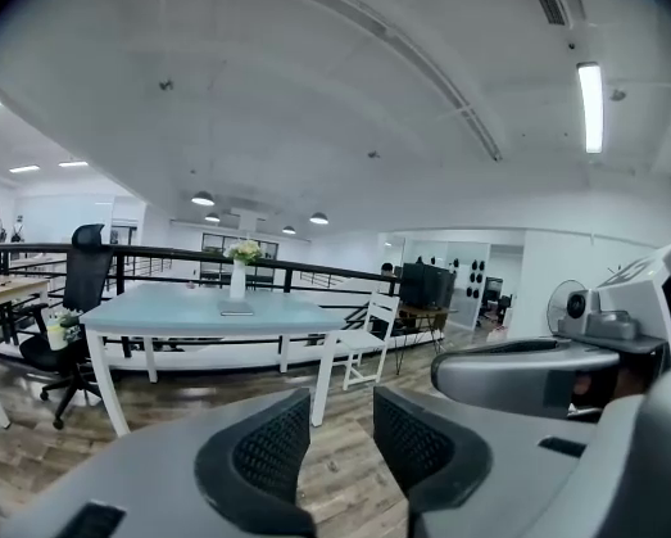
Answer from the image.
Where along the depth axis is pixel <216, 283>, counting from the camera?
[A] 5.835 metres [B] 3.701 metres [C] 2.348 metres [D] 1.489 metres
D
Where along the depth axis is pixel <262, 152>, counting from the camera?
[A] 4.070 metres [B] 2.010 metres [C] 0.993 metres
A
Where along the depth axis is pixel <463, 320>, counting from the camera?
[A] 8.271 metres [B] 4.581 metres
B
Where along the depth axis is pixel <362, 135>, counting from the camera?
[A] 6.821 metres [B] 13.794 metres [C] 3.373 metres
C
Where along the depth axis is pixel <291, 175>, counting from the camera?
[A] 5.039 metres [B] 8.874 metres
A
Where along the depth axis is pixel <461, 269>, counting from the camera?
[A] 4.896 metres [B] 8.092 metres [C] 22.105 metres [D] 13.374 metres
A
